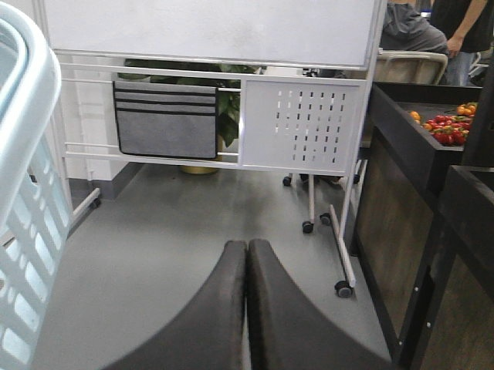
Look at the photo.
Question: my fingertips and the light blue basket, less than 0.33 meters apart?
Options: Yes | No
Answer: Yes

